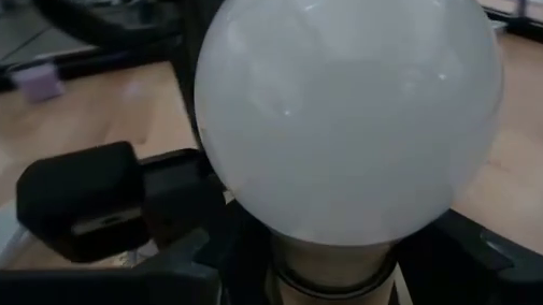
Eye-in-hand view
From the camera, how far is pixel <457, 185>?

Around 63 mm

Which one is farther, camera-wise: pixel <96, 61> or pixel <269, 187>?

Pixel <96, 61>

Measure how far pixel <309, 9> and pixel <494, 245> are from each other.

Around 56 mm

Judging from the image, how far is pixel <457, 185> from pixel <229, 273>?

Around 45 mm

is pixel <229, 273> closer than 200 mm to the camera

Yes

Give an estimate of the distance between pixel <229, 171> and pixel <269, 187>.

Around 9 mm

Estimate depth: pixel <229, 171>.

Around 68 mm

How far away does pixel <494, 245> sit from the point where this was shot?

Around 64 mm

